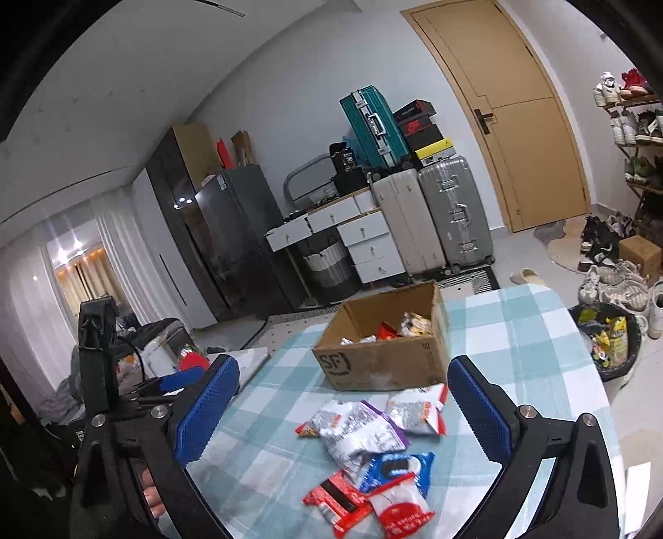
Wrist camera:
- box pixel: (385, 357)
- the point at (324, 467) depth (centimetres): 28
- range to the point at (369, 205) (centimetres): 168
